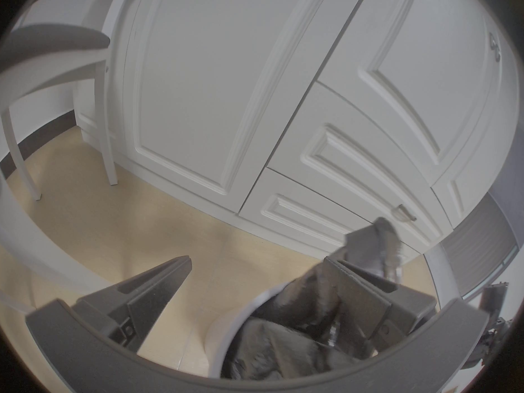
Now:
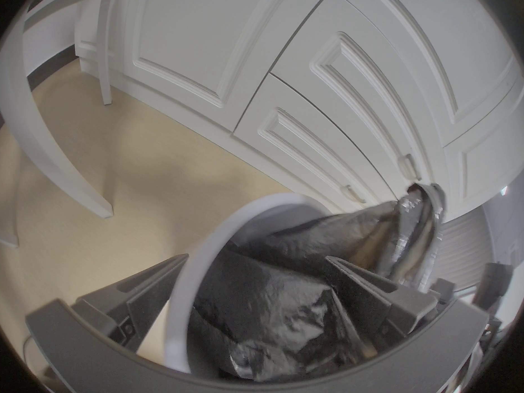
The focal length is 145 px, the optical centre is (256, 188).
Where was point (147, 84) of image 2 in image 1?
[152, 170]
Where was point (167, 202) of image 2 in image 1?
[185, 285]
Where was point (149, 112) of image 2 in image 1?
[156, 194]
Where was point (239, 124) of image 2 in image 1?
[243, 207]
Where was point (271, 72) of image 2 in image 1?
[267, 166]
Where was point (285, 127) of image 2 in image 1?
[285, 207]
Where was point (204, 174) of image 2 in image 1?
[215, 254]
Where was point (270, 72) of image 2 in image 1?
[266, 166]
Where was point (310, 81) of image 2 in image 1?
[302, 170]
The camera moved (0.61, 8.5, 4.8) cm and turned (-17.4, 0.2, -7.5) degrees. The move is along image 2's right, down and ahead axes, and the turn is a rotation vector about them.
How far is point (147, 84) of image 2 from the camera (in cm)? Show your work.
In image 1: (152, 170)
Lens distortion: too large to triangulate
Depth ≈ 28.6 cm
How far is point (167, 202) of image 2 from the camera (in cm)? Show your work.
In image 1: (185, 285)
Lens distortion: too large to triangulate
Depth ≈ 30.0 cm
